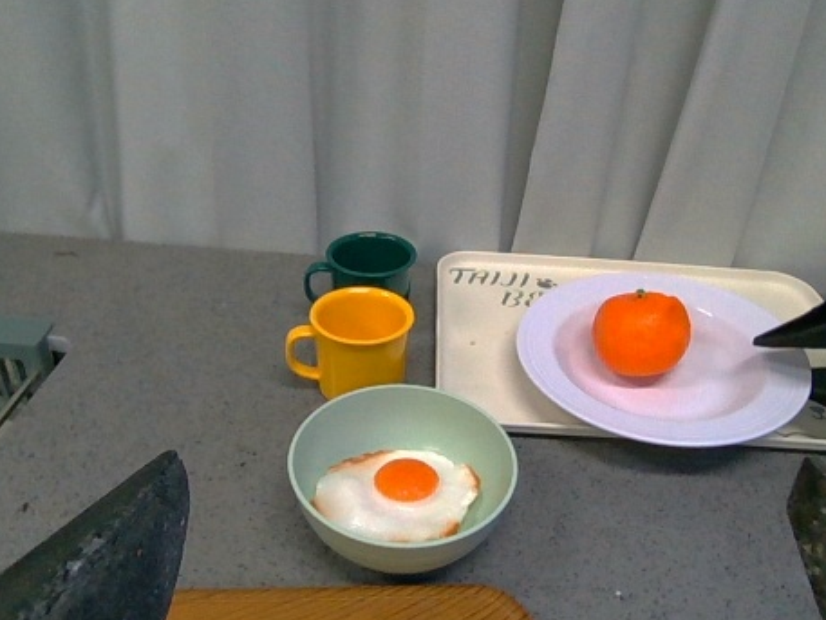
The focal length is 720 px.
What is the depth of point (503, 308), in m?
0.68
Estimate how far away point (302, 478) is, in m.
0.42
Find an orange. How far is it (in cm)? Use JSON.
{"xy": [640, 331], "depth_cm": 54.9}
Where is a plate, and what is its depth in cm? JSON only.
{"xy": [732, 391], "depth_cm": 58.1}
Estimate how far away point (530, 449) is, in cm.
52.4
